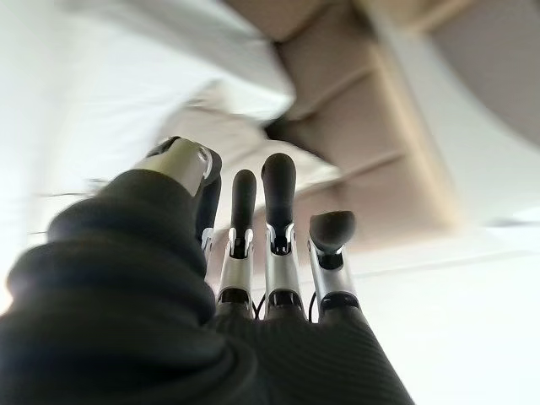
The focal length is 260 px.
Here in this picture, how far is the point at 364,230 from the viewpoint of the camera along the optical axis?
0.620 metres

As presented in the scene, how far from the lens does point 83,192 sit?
0.924m

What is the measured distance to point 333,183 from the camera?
650 millimetres

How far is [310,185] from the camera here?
2.261 feet

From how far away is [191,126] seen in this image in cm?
61.6

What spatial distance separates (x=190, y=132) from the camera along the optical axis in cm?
62.1
